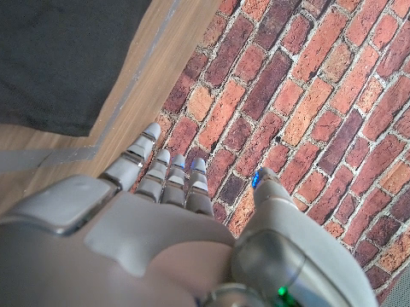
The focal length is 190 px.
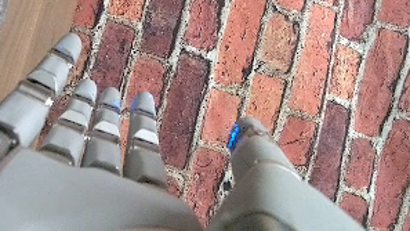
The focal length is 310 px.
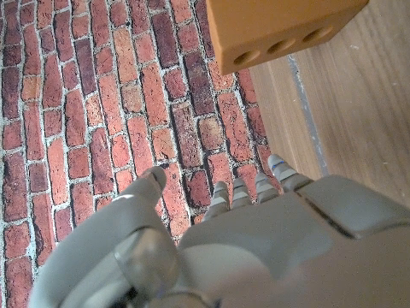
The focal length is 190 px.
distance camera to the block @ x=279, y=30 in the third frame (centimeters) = 12.6
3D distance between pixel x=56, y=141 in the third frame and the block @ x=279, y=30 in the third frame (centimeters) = 69.6
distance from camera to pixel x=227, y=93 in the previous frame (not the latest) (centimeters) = 55.4
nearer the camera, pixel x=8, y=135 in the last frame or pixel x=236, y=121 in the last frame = pixel x=236, y=121 in the last frame
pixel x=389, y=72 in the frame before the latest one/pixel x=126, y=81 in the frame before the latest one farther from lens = pixel x=389, y=72 in the frame before the latest one
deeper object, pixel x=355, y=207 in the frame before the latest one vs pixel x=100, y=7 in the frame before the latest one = pixel x=355, y=207 in the frame before the latest one
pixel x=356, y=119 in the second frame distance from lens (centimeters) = 63.3
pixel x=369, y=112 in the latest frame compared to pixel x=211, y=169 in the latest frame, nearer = pixel x=369, y=112 in the latest frame
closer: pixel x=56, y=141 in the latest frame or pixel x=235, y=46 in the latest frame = pixel x=235, y=46 in the latest frame
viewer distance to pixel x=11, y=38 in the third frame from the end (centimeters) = 7.9
